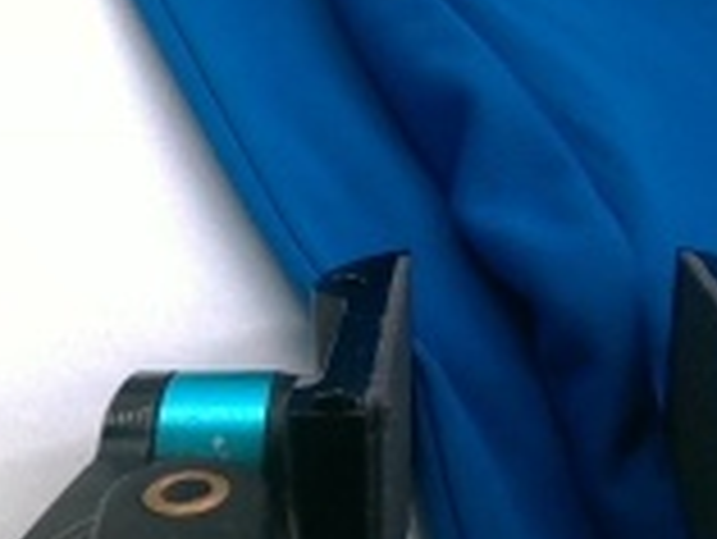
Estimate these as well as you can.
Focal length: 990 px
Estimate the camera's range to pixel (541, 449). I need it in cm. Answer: 10.2 cm.
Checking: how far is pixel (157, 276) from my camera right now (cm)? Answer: 11.9 cm.
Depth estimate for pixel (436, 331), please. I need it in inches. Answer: 4.2 in.
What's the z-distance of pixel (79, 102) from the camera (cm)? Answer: 13.2 cm.
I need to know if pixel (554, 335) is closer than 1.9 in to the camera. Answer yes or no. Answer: No.
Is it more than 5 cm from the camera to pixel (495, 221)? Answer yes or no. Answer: Yes.
